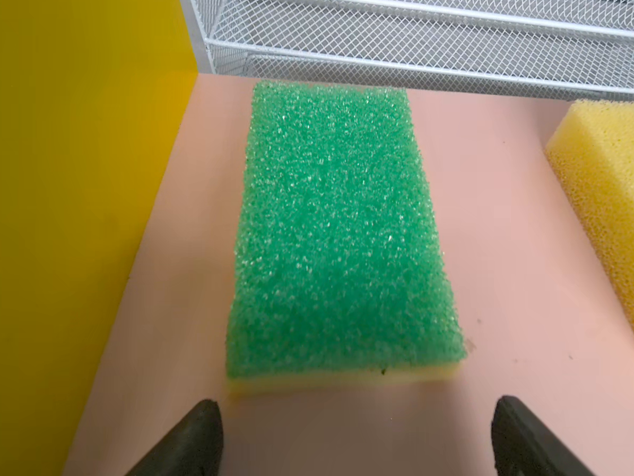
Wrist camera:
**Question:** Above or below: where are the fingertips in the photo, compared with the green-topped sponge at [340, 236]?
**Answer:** In the photo, the fingertips are below the green-topped sponge at [340, 236].

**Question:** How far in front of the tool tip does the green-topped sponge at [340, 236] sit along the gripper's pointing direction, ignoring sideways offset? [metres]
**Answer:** Still 0.038 m.

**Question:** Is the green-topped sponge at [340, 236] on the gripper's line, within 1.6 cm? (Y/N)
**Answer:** N

